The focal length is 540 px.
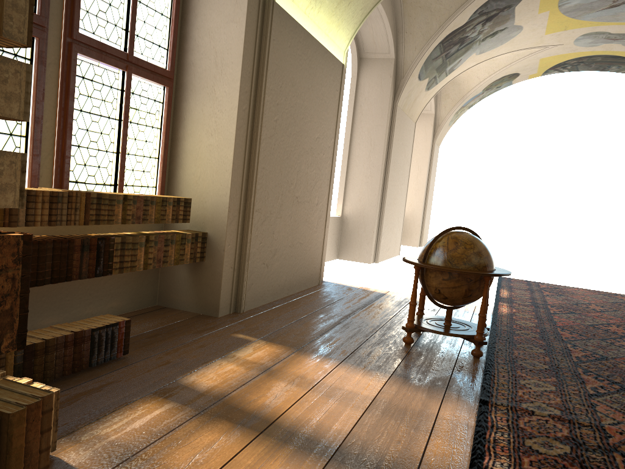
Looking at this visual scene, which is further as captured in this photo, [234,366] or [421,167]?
[421,167]

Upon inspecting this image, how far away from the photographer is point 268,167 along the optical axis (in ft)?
23.8

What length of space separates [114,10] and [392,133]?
31.2 feet

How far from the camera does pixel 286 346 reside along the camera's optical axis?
5.76 m

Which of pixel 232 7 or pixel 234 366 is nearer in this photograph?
pixel 234 366

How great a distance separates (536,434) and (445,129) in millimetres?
19351

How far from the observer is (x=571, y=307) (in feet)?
33.9

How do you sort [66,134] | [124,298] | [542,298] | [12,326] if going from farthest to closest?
[542,298] → [124,298] → [66,134] → [12,326]

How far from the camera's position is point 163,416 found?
3.75 metres

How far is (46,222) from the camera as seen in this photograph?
14.1 feet

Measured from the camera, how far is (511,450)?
3.74 meters

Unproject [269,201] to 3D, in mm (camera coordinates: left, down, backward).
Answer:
(592, -598, -7441)

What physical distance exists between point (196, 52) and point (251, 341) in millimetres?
3562

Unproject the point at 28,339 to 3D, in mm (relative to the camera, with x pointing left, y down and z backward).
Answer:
(2077, 686, -3956)

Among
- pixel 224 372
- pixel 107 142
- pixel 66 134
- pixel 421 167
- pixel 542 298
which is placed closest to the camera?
pixel 224 372

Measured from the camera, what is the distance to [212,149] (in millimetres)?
6603

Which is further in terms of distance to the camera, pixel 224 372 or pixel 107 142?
pixel 107 142

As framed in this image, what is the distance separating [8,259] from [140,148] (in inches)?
153

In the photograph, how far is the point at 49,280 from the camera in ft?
14.5

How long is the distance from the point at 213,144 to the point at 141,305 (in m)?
2.17

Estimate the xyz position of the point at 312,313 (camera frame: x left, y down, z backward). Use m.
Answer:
(0.00, 0.94, -7.49)

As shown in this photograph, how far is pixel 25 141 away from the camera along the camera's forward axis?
478cm

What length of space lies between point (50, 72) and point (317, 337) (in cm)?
384
